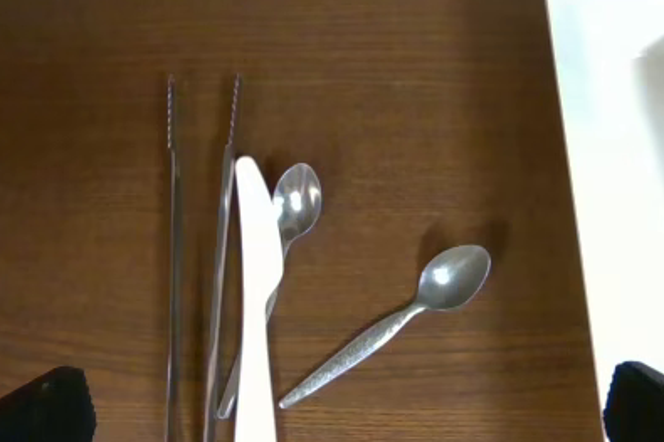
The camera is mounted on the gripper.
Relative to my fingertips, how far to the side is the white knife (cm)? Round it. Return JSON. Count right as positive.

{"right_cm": -5}

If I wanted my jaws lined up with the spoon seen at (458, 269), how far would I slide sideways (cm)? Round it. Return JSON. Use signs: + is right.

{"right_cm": 5}

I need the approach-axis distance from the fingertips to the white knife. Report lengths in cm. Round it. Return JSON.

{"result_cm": 19}

